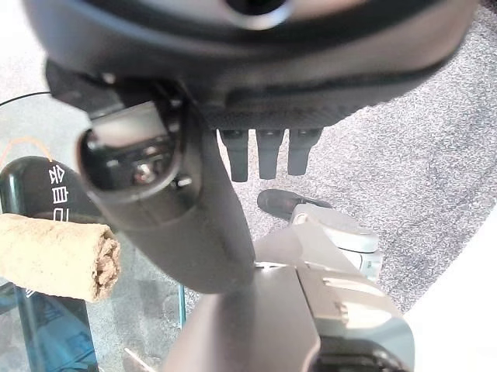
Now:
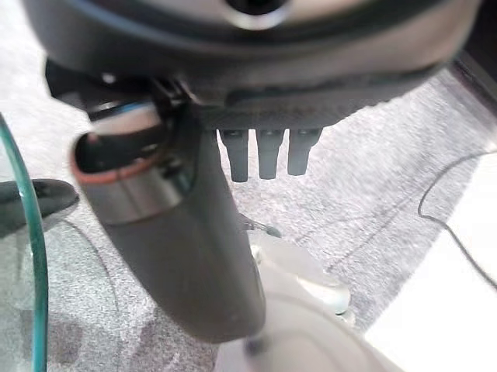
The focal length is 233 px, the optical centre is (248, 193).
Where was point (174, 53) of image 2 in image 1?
on the gripper
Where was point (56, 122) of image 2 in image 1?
hidden
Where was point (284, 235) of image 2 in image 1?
[335, 207]
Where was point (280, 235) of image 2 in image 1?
[331, 207]
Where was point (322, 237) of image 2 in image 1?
[373, 205]
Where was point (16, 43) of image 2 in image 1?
hidden
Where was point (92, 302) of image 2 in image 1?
hidden
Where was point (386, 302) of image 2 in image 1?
[446, 261]
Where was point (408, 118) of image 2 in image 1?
[457, 75]
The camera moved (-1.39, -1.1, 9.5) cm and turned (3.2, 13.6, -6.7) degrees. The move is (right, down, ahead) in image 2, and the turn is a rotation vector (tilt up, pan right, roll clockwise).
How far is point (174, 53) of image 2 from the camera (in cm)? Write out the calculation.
In image 1: it moves with the camera, so can't triangulate
Depth by eye ≈ 4.9 cm
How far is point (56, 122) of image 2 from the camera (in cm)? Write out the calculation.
In image 1: hidden, so can't triangulate
Depth by eye ≈ 53.9 cm
